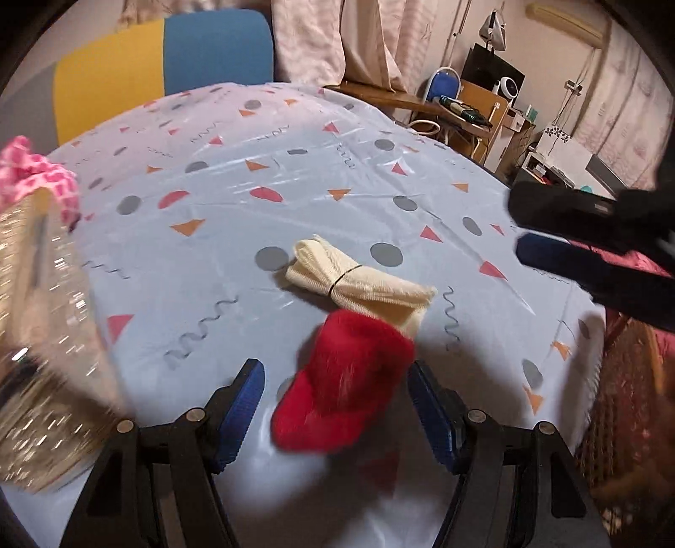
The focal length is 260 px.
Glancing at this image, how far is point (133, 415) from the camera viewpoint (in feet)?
0.35

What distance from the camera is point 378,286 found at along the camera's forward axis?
0.521ft

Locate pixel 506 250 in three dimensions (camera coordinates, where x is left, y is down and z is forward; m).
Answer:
(-0.216, -0.055, 0.272)

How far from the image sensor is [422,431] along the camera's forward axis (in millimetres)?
134

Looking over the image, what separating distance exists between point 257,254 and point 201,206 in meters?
0.09

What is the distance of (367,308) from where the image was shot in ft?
0.54

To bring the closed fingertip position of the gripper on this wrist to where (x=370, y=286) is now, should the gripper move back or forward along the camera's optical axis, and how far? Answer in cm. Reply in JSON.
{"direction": "forward", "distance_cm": 2.9}

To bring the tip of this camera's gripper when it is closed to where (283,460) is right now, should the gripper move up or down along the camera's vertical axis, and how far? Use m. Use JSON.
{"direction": "down", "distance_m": 0.052}

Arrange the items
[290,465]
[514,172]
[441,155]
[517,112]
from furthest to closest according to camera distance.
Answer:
[514,172] > [517,112] > [441,155] > [290,465]

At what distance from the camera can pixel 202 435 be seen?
0.211ft

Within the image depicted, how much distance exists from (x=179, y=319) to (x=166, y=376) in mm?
41

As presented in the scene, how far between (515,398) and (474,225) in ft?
0.72

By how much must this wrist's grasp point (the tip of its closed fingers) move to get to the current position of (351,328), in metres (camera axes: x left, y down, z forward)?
(-0.009, -0.017, 0.008)

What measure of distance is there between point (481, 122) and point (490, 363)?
1.68 meters

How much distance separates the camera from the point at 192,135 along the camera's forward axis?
0.31m

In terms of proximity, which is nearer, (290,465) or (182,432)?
(182,432)

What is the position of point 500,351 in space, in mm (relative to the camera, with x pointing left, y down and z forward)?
(-134, 46, 177)

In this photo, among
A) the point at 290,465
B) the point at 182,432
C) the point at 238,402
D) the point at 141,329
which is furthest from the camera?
the point at 141,329

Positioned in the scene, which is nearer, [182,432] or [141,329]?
[182,432]

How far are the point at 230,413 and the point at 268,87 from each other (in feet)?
2.11

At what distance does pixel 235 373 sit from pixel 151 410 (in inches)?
2.36

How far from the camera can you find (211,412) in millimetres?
73

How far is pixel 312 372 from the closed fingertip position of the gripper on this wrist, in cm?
1.3

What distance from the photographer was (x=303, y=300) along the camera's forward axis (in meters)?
0.18

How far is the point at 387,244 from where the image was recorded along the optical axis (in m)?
0.23

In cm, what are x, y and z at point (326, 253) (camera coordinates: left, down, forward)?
(0.6, -2.7, 17.4)

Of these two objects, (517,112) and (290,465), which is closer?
(290,465)
